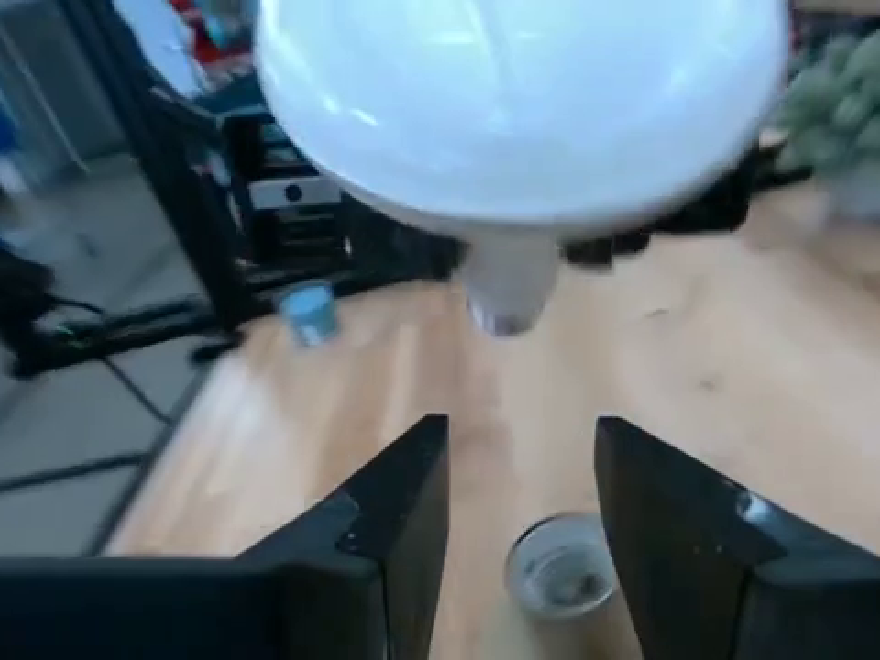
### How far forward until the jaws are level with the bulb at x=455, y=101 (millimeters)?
18 millimeters

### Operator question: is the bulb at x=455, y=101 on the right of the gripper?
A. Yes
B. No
B. No

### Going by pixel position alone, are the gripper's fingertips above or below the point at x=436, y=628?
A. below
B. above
B. above

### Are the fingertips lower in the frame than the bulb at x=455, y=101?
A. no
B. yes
B. yes

